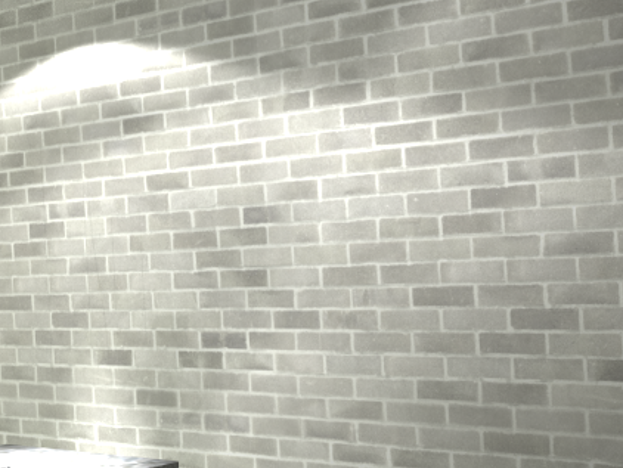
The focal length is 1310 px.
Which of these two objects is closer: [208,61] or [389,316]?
[389,316]

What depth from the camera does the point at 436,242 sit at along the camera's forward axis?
4.92m

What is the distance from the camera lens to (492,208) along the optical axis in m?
4.78

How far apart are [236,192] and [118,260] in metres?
0.77

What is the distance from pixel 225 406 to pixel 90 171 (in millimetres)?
1296

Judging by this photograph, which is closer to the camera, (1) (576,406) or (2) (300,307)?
(1) (576,406)

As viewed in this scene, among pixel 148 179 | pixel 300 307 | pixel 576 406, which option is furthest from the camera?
pixel 148 179

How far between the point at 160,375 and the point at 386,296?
126 cm

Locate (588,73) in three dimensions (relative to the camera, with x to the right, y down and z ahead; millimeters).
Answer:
(924, -543, 4556)

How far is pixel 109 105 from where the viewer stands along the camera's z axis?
19.4 ft

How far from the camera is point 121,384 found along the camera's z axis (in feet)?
19.5

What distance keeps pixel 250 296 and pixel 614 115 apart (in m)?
1.71

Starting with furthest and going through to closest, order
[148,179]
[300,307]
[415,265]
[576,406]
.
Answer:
[148,179] > [300,307] > [415,265] > [576,406]

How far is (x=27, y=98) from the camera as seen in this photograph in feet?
20.6

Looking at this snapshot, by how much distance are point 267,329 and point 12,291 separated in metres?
1.62

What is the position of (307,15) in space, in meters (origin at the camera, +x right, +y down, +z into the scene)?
(-0.02, -0.87, 5.24)

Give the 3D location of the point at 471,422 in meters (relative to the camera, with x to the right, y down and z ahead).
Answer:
(0.58, 0.69, 4.86)

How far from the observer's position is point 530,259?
4.70m

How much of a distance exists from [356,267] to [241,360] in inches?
28.2

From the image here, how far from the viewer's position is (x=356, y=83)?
512cm

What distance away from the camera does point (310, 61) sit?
206 inches

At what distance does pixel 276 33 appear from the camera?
5.34 meters

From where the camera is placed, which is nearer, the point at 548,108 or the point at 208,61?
the point at 548,108
